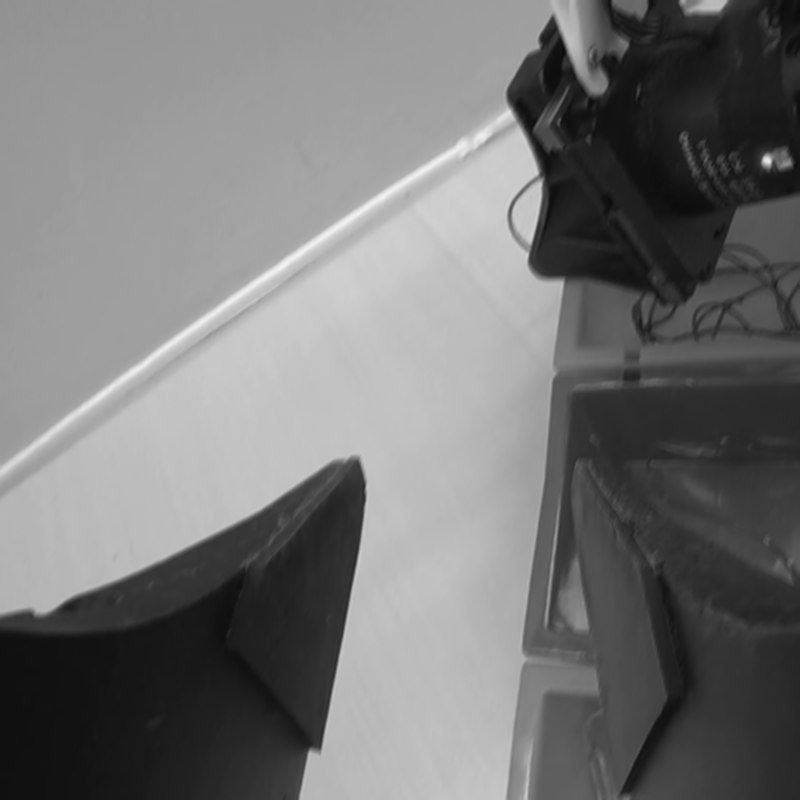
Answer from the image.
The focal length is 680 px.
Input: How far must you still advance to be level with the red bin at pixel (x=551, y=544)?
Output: 0.043 m
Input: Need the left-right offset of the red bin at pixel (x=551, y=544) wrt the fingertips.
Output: right: 0.029 m
